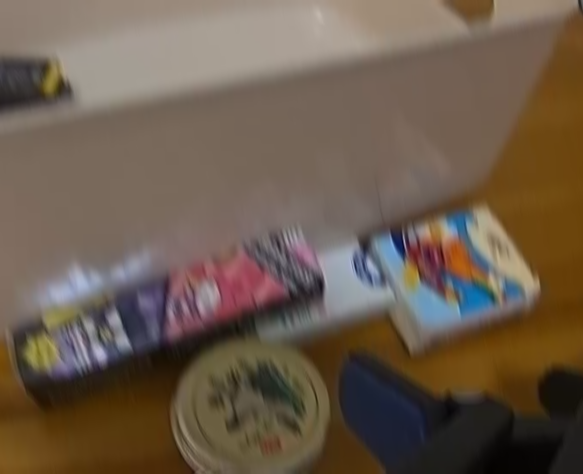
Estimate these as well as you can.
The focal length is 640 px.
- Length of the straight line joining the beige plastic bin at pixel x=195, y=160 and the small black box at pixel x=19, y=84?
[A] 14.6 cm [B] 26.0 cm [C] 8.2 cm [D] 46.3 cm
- [A] 14.6 cm
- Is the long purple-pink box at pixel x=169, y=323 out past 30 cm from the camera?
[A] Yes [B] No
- [B] No
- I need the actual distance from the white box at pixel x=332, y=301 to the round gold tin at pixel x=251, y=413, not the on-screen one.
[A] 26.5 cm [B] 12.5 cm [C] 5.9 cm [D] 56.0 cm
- [C] 5.9 cm
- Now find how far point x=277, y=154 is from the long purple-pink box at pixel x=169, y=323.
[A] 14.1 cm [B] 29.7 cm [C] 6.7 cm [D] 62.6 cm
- [C] 6.7 cm
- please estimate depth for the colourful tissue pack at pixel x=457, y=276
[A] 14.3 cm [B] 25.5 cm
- [B] 25.5 cm
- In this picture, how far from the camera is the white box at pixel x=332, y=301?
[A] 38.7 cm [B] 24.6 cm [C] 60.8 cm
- [B] 24.6 cm
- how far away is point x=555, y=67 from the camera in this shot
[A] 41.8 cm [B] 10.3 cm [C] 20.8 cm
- [A] 41.8 cm
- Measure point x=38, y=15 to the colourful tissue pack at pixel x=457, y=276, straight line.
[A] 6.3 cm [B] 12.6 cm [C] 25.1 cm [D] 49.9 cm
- [C] 25.1 cm
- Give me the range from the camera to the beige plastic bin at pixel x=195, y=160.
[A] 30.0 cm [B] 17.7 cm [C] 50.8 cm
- [B] 17.7 cm
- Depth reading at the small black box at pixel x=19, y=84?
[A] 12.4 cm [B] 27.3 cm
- [B] 27.3 cm
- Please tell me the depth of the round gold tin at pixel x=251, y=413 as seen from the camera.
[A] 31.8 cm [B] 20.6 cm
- [B] 20.6 cm
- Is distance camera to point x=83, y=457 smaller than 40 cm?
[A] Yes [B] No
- [A] Yes
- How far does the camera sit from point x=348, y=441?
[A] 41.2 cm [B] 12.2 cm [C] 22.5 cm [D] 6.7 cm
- [C] 22.5 cm
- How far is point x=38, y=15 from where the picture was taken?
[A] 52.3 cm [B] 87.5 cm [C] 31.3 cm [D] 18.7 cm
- [C] 31.3 cm
